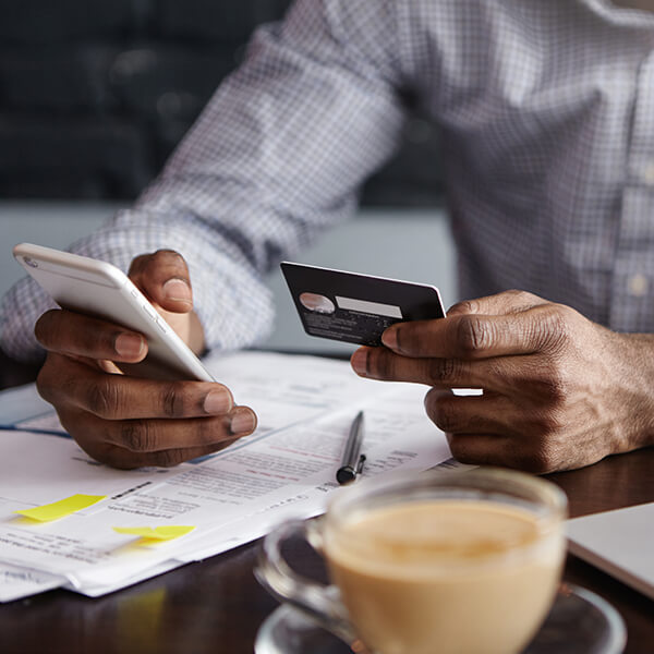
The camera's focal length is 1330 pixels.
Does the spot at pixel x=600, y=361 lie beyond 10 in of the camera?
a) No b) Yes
b) Yes
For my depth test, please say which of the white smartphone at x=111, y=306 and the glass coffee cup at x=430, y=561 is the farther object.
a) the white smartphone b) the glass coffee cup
a) the white smartphone
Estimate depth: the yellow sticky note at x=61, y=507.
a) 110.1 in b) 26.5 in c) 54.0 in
b) 26.5 in
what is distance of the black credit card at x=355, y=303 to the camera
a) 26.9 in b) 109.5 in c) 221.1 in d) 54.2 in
a) 26.9 in
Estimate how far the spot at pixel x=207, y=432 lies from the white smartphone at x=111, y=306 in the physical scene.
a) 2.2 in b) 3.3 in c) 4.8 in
b) 3.3 in
